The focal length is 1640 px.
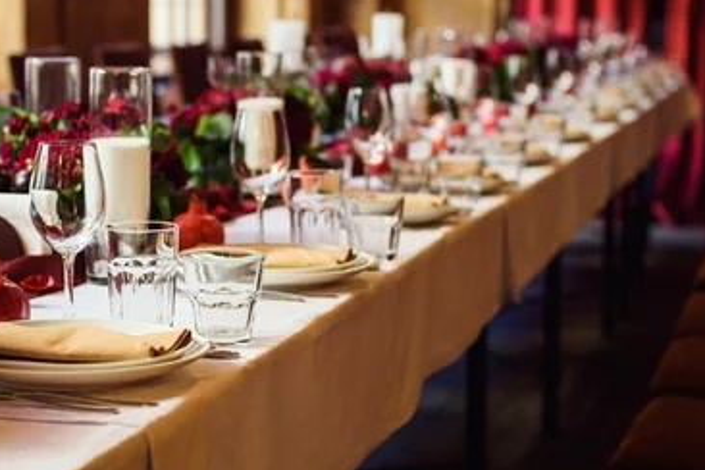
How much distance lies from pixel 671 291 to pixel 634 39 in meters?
1.85

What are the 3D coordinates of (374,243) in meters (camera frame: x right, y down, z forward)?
(0.03, 0.01, 2.47)

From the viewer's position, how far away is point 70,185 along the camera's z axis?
1881 mm

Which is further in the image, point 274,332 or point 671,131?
point 671,131

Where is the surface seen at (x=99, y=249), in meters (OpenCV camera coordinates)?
(-0.35, 0.02, 2.26)

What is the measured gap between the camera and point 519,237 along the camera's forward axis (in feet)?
11.3

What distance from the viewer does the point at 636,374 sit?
5.43 metres

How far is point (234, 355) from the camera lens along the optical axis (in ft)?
5.91

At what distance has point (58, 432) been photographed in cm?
148

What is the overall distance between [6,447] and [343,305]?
762mm

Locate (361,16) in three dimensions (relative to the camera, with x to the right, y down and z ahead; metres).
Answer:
(0.05, -1.23, 9.24)

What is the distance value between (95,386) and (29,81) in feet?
5.84

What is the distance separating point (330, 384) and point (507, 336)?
3.88 m

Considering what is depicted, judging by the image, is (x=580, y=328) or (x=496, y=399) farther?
(x=580, y=328)

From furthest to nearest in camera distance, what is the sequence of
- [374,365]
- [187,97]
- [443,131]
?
[187,97]
[443,131]
[374,365]

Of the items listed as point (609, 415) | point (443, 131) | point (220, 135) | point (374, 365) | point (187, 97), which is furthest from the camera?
point (187, 97)

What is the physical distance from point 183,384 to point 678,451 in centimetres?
104

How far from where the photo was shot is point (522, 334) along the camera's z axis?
5958 mm

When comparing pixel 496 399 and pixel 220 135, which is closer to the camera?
pixel 220 135

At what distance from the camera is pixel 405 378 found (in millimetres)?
2516

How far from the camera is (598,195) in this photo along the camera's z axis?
4.69m

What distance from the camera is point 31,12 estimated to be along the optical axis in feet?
21.2

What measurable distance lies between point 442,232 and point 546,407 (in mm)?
1823
